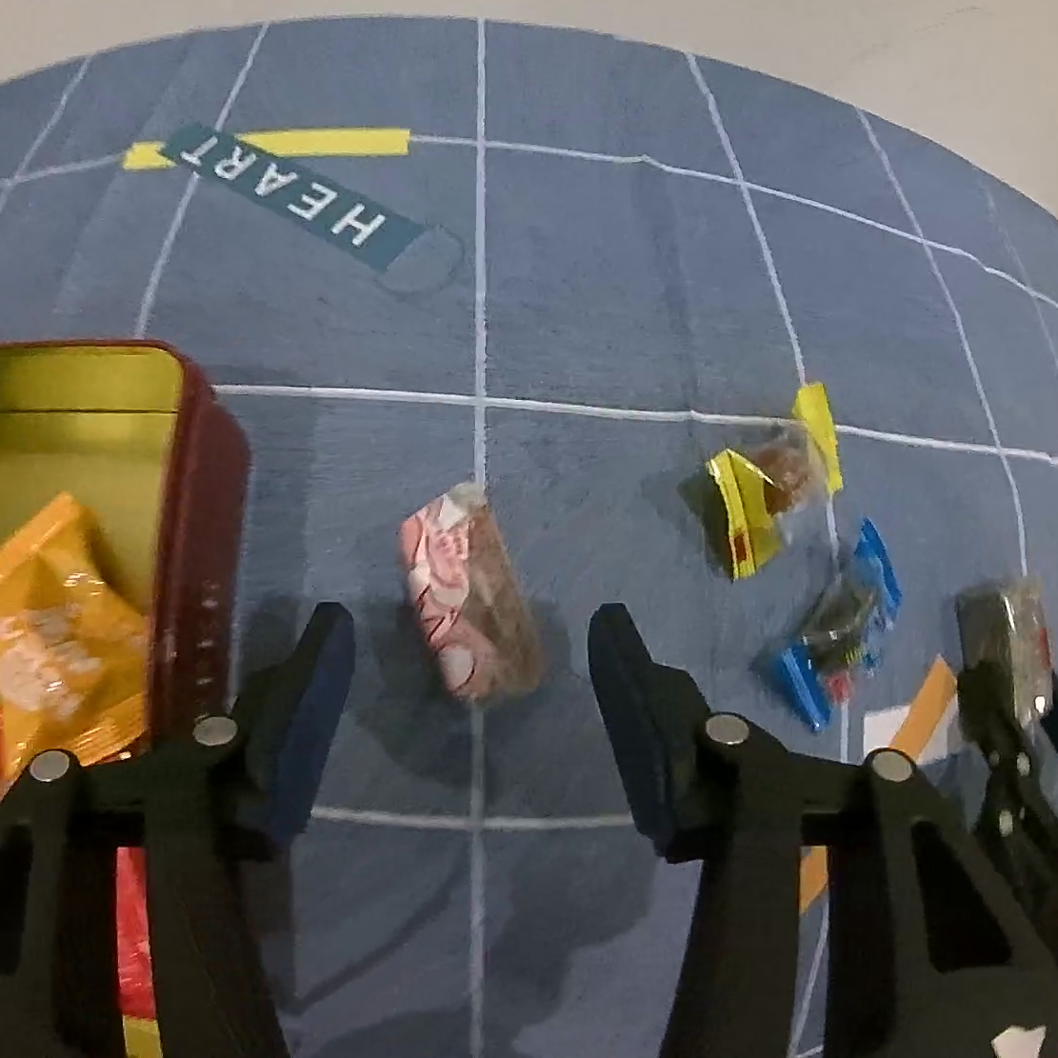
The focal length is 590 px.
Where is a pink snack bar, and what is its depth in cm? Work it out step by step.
Pixel: (470, 597)
Edge pixels: (429, 502), (503, 698)
Size in pixels = sqrt((503 - 429)^2 + (698 - 502)^2) = 210 px
Physical size ≈ 4.9 cm
Depth = focal length * physical size / size in pixels = 590 * 4.9 / 210 = 13.8 cm
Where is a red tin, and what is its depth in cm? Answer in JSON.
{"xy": [205, 507], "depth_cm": 13.6}
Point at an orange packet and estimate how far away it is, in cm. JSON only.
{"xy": [37, 638], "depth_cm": 11.5}
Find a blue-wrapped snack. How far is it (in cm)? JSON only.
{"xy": [842, 630], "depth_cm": 14.5}
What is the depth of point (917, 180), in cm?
25.7
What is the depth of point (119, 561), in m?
0.16
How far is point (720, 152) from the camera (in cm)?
23.7
